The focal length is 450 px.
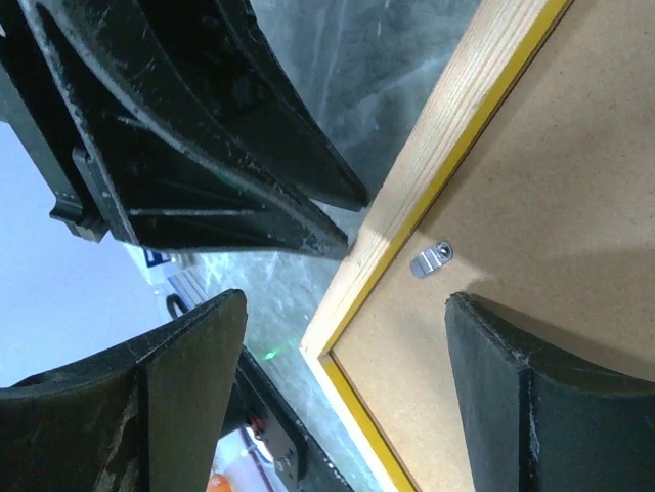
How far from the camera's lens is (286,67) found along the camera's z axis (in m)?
0.214

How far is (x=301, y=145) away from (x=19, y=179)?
1.510 ft

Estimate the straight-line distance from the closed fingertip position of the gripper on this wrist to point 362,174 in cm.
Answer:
6.5

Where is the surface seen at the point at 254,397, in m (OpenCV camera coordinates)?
(-0.064, 0.133, 0.398)

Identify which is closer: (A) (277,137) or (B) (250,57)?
(B) (250,57)

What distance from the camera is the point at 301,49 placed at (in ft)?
0.654

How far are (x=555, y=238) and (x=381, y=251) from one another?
0.216 feet

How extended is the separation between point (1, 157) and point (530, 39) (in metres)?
0.541

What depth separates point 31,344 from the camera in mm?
604

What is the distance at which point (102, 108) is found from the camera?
124 millimetres

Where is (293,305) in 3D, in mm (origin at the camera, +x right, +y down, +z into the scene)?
(-22, 39, 295)

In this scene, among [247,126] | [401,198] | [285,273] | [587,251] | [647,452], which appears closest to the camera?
[647,452]

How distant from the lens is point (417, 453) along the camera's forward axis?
8.13 inches

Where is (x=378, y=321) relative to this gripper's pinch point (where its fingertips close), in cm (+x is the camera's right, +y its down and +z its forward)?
(1.6, 1.5, 4.8)

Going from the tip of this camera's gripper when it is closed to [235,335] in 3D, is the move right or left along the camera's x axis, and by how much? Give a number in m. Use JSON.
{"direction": "left", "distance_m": 0.035}

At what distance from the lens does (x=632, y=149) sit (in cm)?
9.3

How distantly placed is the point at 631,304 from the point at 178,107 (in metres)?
0.127

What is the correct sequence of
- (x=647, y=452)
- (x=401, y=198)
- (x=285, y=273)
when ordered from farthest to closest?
1. (x=285, y=273)
2. (x=401, y=198)
3. (x=647, y=452)

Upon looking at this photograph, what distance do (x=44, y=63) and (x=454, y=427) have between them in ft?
0.604

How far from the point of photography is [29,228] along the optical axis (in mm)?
530

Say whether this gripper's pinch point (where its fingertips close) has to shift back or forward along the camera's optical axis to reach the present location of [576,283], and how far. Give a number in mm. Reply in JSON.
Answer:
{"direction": "back", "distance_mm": 36}

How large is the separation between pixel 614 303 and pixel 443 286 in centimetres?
5.8

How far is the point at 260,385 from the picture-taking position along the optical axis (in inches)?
15.58

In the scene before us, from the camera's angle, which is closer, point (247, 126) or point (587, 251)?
point (587, 251)

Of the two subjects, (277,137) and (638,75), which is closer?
(638,75)

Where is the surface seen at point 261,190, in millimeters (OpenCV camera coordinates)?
(-21, -18, 145)

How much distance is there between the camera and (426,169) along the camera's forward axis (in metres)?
0.133
